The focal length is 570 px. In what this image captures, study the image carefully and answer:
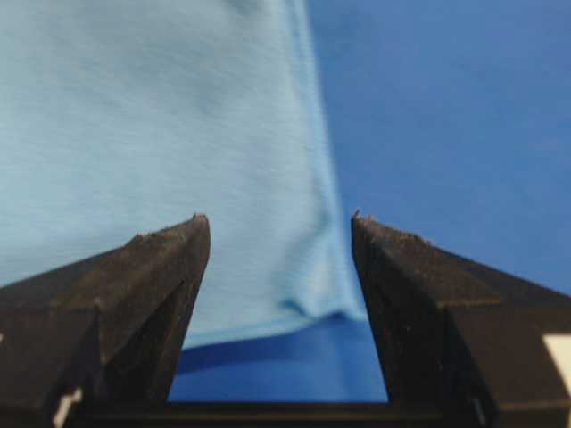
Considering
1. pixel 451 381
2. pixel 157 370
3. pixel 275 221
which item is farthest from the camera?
pixel 275 221

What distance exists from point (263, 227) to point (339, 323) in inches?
1.79

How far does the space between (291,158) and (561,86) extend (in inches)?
4.71

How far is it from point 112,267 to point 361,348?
12.3 cm

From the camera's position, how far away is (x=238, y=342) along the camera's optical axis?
0.681ft

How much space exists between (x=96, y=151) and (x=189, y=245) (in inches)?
3.59

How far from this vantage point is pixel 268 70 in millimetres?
228

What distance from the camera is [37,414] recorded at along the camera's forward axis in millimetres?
78

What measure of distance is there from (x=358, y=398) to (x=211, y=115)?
12.0 cm

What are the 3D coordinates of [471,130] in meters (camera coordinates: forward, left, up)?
(0.229, -0.079, 0.032)

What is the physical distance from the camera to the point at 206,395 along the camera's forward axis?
203 mm

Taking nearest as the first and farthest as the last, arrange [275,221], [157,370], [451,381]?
[451,381] → [157,370] → [275,221]

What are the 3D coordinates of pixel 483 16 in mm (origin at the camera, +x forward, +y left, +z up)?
(241, -89, 83)

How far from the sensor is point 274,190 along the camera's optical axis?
8.48 inches

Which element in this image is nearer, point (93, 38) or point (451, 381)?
point (451, 381)

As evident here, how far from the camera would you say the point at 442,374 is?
0.101 meters

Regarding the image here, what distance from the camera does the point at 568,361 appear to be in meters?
0.083

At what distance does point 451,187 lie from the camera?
22.3cm

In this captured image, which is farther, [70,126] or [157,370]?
[70,126]

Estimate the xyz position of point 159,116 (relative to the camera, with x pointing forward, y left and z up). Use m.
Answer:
(0.222, 0.045, 0.037)

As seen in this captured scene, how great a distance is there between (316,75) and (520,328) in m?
0.160

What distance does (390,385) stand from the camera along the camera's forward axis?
0.431ft

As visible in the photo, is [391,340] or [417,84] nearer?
[391,340]
